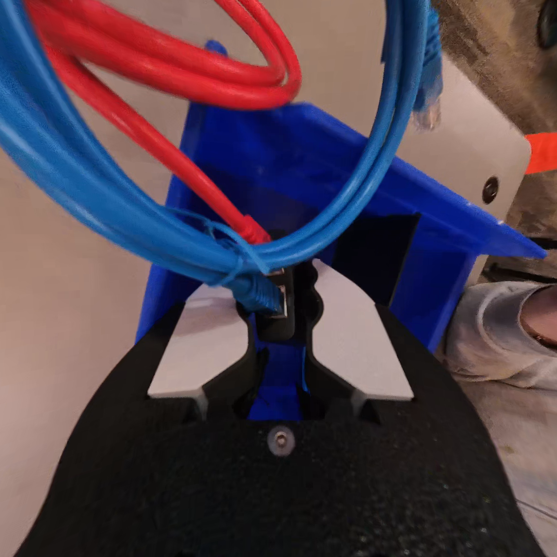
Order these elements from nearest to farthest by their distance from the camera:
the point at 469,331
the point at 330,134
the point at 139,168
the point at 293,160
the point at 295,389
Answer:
1. the point at 330,134
2. the point at 293,160
3. the point at 139,168
4. the point at 295,389
5. the point at 469,331

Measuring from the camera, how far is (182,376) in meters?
0.066

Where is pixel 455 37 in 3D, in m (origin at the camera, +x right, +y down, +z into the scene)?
(0.800, -1.088, 1.054)

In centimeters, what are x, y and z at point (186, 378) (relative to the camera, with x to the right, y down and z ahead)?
(-2.6, 2.8, 6.6)

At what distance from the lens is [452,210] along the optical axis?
139 mm

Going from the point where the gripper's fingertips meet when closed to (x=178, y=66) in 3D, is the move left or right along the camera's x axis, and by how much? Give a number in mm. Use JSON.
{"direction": "left", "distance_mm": 23}

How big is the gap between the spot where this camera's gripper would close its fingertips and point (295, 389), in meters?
0.164

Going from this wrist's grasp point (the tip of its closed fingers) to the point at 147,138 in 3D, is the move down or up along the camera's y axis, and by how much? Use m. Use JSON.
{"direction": "up", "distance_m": 0.024}

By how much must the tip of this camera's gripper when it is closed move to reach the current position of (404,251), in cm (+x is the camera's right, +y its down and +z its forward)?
(8.5, -0.8, 1.4)

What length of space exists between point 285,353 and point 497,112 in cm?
36.3

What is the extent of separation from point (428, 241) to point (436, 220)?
0.258ft

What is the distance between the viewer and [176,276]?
0.412ft

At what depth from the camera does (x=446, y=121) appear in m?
0.241

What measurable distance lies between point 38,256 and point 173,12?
163 mm

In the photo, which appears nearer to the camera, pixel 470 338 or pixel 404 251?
pixel 404 251

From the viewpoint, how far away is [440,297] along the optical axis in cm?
25.9

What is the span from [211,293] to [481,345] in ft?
1.178

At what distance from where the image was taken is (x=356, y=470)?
0.045 metres

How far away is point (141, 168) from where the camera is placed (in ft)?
0.488

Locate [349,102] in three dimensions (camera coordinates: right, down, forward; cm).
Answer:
(5.9, -14.5, 19.3)

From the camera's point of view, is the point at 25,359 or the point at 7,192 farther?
the point at 25,359

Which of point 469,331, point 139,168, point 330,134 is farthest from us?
point 469,331

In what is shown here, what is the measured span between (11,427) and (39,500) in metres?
0.074

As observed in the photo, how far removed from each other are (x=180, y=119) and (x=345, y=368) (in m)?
0.173

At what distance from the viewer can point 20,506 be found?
0.176m

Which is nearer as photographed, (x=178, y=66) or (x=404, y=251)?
(x=178, y=66)

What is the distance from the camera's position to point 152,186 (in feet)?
0.504
